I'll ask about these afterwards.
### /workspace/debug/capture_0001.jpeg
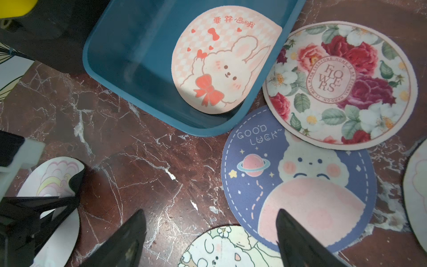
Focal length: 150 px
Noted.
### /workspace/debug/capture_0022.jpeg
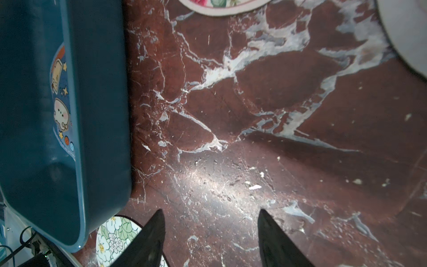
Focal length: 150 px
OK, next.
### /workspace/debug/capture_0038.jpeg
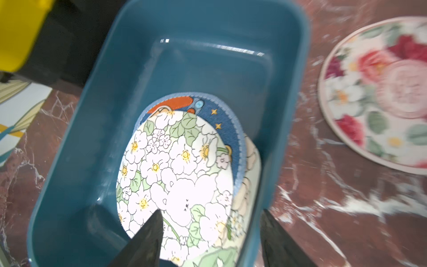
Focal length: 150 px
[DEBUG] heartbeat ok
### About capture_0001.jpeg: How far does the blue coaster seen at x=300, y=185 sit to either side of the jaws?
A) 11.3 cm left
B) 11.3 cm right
B) 11.3 cm right

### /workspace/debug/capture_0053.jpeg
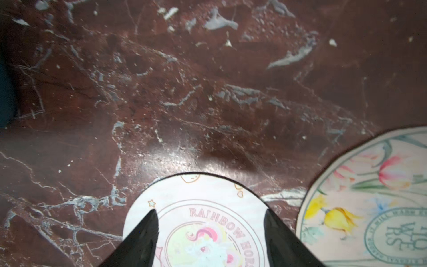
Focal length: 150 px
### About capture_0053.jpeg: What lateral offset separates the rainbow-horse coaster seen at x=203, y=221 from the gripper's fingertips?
0.7 cm left

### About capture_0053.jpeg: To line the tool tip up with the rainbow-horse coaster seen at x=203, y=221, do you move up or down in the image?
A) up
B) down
B) down

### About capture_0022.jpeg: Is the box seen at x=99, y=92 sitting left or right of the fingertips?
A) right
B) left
B) left

